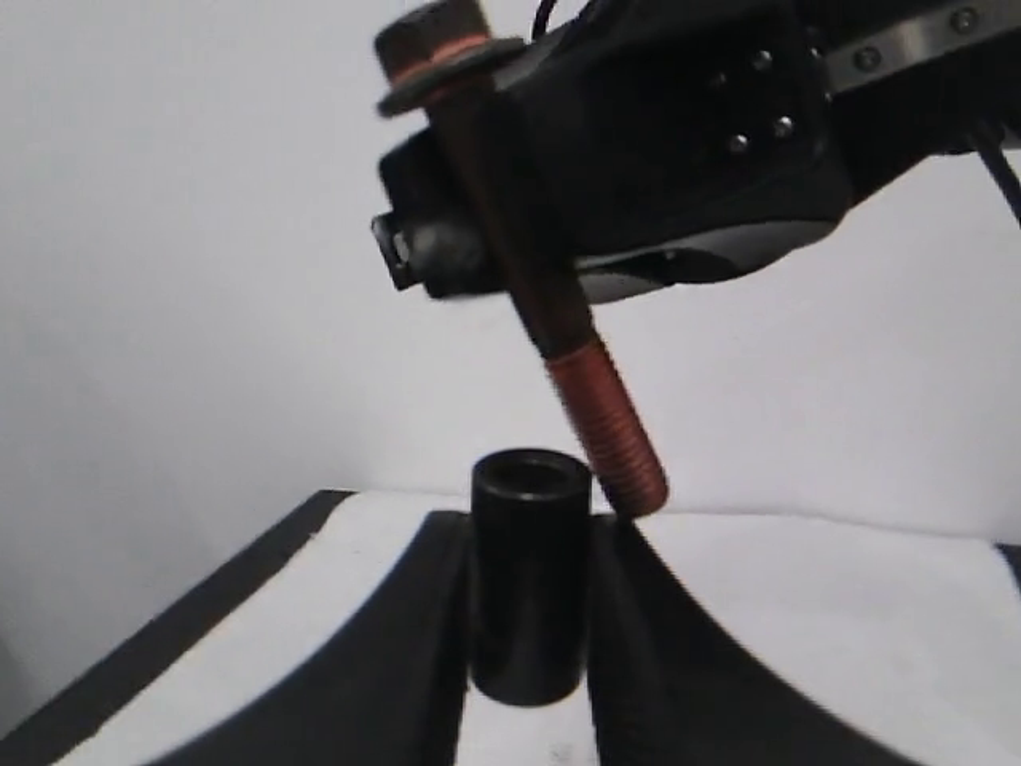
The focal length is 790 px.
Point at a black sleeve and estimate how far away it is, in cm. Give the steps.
Position in the image: (532, 575)
Endpoints: (531, 449), (531, 707)
Size in the image = 707 − 449 = 258 px
Physical size ≈ 3.6 cm
Depth = focal length × physical size ÷ size in the image = 790 × 3.6 ÷ 258 = 11.0 cm
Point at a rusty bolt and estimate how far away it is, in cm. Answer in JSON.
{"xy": [535, 286], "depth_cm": 10.1}
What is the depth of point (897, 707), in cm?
48.3
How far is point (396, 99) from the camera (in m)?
0.10
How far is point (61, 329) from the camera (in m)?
0.86
